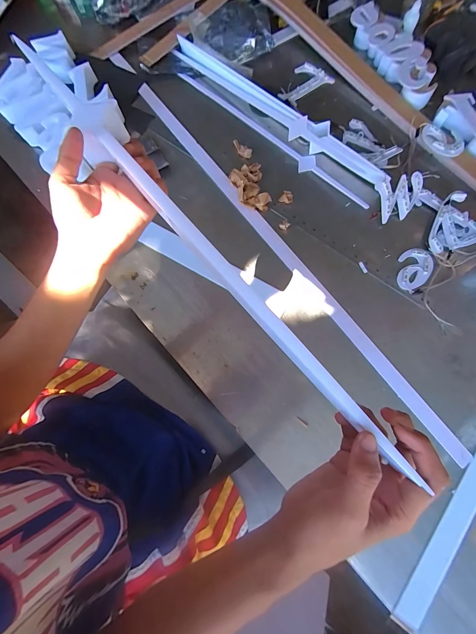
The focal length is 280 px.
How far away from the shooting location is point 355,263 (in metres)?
0.567

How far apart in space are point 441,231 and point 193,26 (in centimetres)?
76.3

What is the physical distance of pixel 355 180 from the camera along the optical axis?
0.609m

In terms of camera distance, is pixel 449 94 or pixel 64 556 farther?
pixel 449 94

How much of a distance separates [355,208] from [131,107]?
1.966 feet

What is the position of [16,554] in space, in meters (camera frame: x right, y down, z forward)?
(-0.153, 0.166, 0.200)

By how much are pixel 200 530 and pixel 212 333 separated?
0.315 m

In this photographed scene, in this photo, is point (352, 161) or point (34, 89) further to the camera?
point (34, 89)

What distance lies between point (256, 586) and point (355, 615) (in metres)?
1.511

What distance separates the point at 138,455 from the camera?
1.319ft

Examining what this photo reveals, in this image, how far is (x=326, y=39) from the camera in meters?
0.717

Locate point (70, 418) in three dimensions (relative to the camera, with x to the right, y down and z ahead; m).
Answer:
(-0.247, 0.151, 0.423)

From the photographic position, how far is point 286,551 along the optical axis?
214mm

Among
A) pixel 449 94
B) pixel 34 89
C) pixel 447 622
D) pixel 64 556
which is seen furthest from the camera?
pixel 34 89

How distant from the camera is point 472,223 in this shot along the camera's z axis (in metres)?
0.570

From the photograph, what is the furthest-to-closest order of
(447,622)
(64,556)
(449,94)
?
(449,94) → (447,622) → (64,556)

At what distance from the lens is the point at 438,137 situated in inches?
23.64

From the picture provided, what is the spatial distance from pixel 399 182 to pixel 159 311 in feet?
1.820

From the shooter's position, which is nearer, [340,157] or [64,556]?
[64,556]

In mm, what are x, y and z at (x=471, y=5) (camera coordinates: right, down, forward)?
(607, -807, 709)

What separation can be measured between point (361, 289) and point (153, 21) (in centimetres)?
87.1

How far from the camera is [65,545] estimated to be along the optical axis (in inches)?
8.73

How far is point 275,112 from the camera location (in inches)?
24.84
